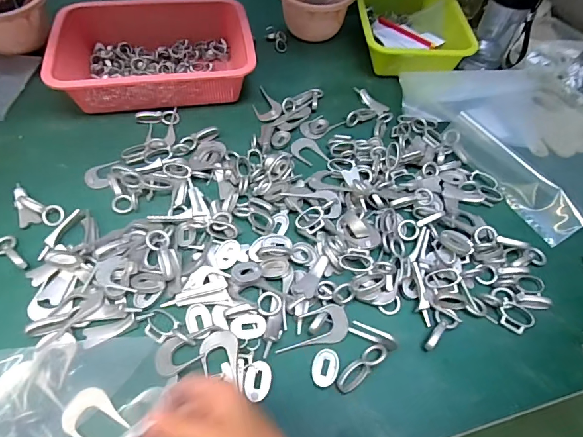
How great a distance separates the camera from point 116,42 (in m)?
0.707

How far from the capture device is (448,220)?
1.704 ft

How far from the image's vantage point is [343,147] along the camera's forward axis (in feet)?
1.963

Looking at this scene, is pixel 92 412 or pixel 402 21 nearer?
pixel 92 412

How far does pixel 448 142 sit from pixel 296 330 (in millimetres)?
403

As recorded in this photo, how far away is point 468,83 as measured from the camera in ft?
2.490

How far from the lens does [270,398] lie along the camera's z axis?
1.301ft

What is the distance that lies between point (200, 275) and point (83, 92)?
1.197 feet

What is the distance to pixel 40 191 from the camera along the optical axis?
1.738 ft

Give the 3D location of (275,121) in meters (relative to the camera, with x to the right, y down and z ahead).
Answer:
(-0.026, -0.158, 0.638)

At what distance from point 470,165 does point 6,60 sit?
80.9cm

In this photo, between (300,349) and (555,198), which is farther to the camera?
(555,198)

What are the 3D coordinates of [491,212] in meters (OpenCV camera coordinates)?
(0.304, -0.009, 0.591)

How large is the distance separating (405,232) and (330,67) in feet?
1.258

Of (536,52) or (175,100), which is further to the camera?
(536,52)

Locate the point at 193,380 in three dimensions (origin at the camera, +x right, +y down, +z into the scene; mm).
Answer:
(-79, 130, 321)

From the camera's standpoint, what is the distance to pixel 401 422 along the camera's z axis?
15.59 inches

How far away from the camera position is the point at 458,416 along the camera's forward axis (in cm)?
40.5

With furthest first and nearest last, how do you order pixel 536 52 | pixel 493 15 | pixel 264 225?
pixel 536 52 → pixel 493 15 → pixel 264 225

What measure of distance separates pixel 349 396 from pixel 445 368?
0.365 feet

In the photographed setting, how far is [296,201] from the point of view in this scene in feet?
1.695

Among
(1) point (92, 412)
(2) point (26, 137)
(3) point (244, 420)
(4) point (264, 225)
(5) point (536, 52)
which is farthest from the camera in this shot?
(5) point (536, 52)

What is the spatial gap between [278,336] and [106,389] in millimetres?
175
